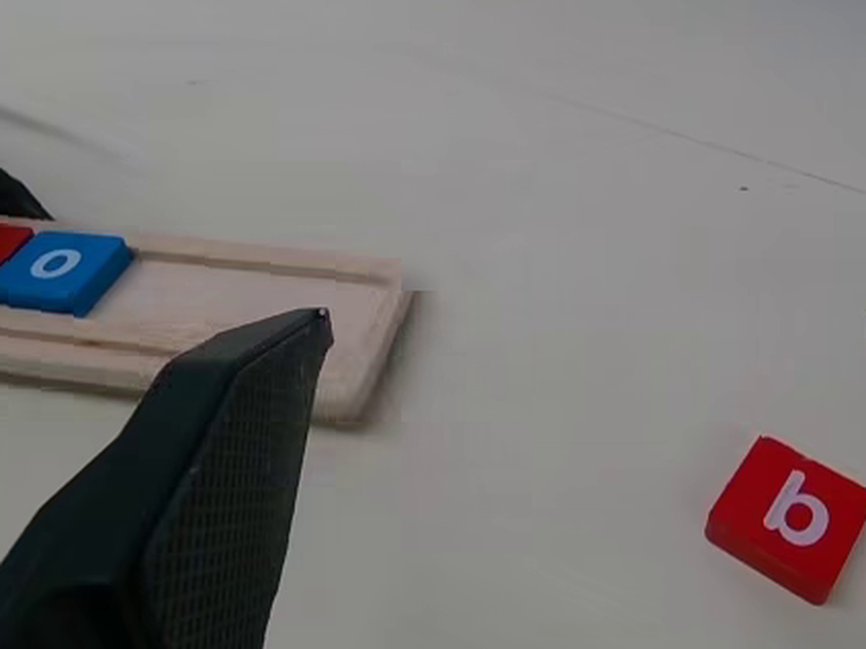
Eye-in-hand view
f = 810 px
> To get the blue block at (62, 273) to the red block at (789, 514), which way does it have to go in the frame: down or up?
Down.
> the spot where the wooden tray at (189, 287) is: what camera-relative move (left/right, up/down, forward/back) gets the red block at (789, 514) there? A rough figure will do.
17 cm left, then 5 cm up, then 7 cm forward.
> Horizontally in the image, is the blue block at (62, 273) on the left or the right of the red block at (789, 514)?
Left.
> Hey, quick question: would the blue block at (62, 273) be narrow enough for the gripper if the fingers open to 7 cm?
Yes.
